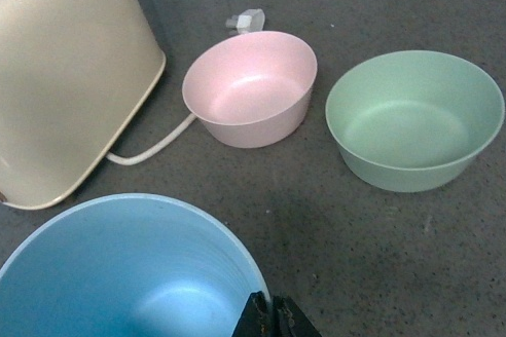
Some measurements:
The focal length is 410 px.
> Find the true width of the green bowl at (411,114). I need it in millimetres. Just the number.
118
> Along the viewing direction, how far away is the blue cup at (108,319)? I need it in millimetres. Just the number.
154
